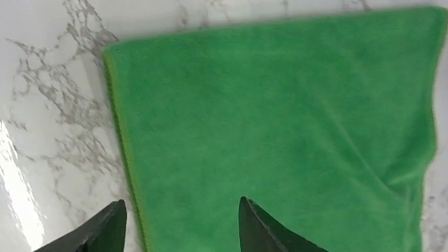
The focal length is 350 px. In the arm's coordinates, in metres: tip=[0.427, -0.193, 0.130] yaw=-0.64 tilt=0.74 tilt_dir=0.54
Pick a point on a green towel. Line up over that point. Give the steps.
Green towel: pixel (302, 117)
Where the gripper would land: (134, 160)
Error right in the picture ≈ 0.139 m
Error up in the picture ≈ 0.026 m
Picture right, in the arm's axes = (cos(yaw), sin(yaw)) = (cos(-0.64), sin(-0.64)) = (0.802, -0.597)
Picture up, in the arm's axes = (-sin(yaw), cos(yaw)) = (0.597, 0.802)
Move = error right × picture right + error up × picture up = 0.139 × (0.802, -0.597) + 0.026 × (0.597, 0.802) = (0.127, -0.062) m
Goal = tip + move = (0.427, -0.193) + (0.127, -0.062) = (0.554, -0.255) m
Length of the move = √(0.127² + (-0.062)²) = 0.141 m
Lined up before the move (within 0.02 m)? 0.141 ≥ 0.02, so no
